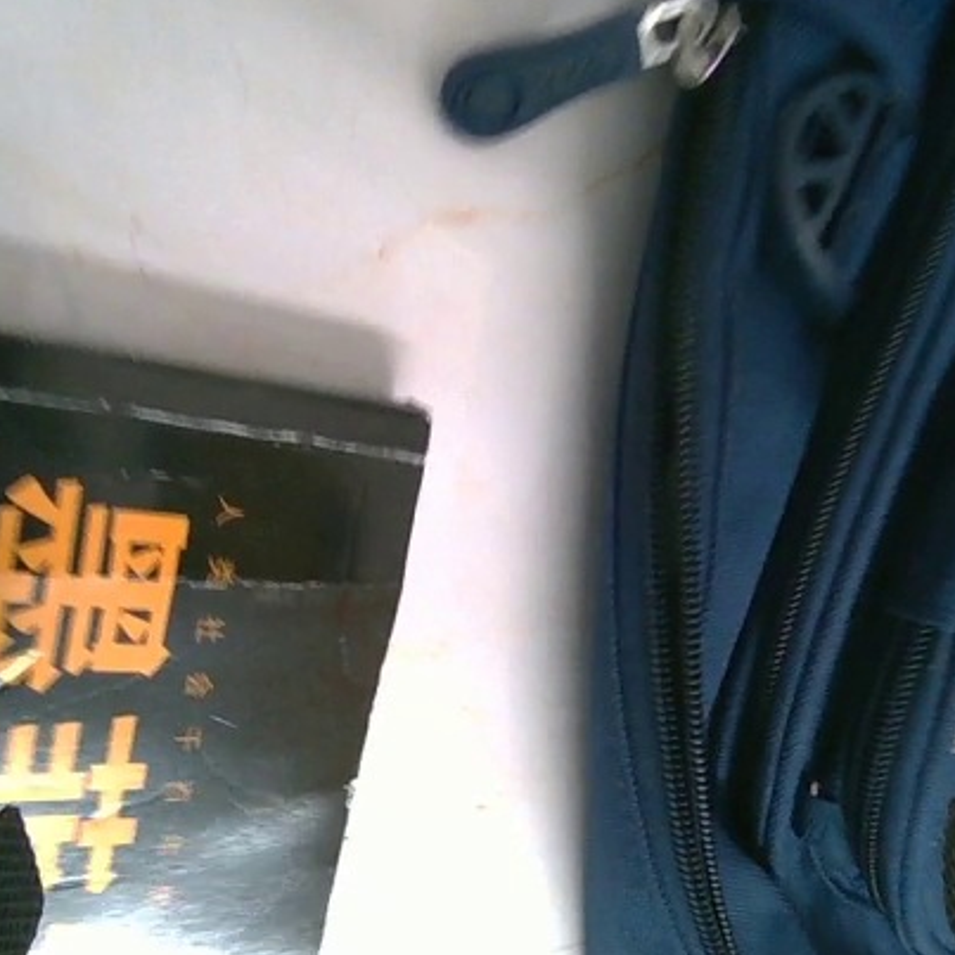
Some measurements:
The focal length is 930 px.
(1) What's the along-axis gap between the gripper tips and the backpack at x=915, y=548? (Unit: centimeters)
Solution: Close to 6.7 centimeters.
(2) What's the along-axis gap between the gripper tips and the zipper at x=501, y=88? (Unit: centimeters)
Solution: Close to 7.9 centimeters.
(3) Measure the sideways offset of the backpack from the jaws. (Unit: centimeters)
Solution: Probably 7.1 centimeters to the right.
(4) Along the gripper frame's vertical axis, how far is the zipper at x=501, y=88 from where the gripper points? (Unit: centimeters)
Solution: Approximately 6.7 centimeters up.
